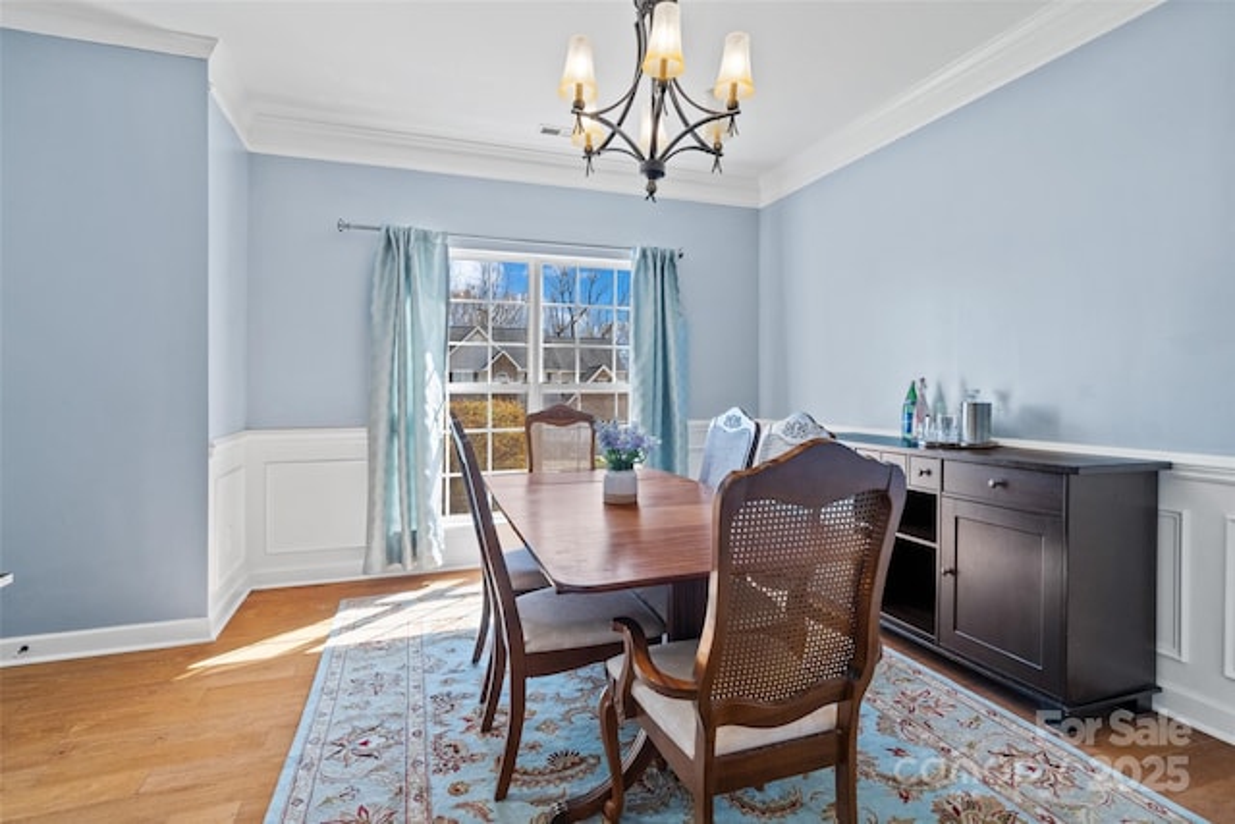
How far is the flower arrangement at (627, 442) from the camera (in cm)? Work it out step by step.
Edges: (597, 442), (659, 442)
Actual size ≈ 23.0 cm
Apparent size = 659 - 597 = 62 px
Focal length ≈ 600 px
Distance from the camera = focal length * actual size / apparent size = 600 * 23.0 / 62 = 222.6 cm
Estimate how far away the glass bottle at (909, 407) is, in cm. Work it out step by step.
Edges: (912, 380), (907, 441)
Actual size ≈ 30.8 cm
Apparent size = sqrt((912 - 907)^2 + (441 - 380)^2) = 61 px
Distance from the camera = focal length * actual size / apparent size = 600 * 30.8 / 61 = 303.0 cm
